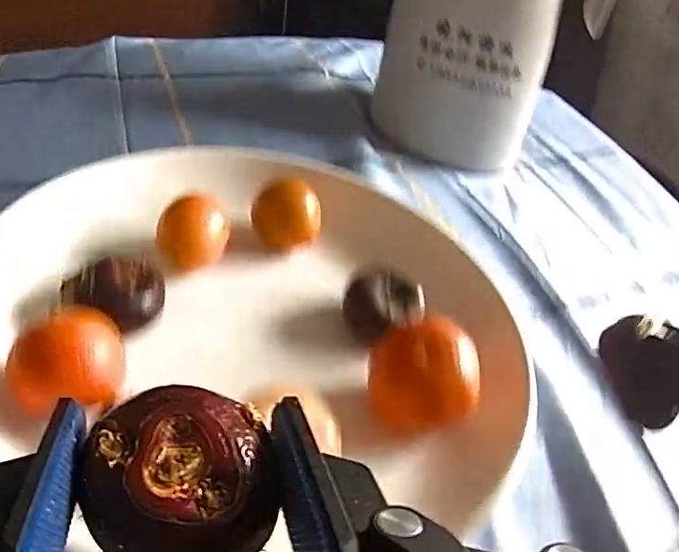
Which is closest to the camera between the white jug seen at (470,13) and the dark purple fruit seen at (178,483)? The dark purple fruit sits closer.
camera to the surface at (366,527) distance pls Close to 8.4 cm.
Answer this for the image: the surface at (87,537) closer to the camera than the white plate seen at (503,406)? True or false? true
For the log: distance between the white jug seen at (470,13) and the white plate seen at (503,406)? 28.8 cm
